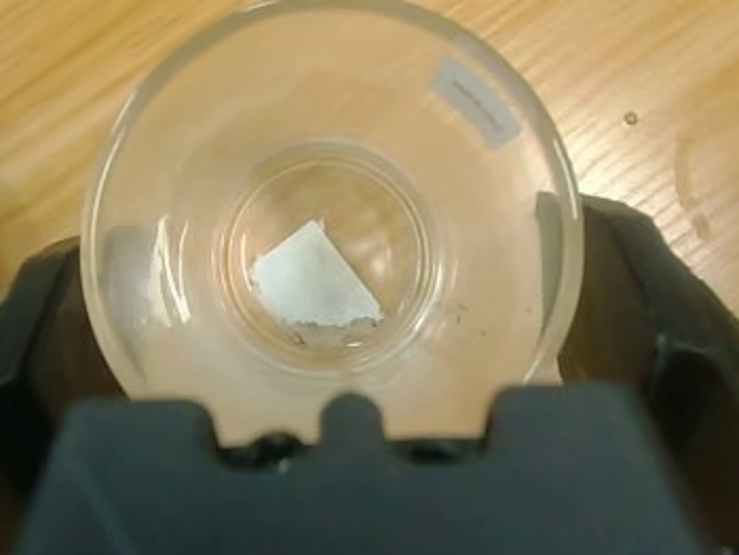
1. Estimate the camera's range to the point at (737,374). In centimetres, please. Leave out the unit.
7.9
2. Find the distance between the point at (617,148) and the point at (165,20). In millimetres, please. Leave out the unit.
130
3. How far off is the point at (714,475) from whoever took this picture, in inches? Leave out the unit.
3.1
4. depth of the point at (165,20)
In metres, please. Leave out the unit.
0.167
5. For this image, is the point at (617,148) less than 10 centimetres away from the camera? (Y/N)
N
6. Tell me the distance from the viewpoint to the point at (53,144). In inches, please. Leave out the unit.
6.5
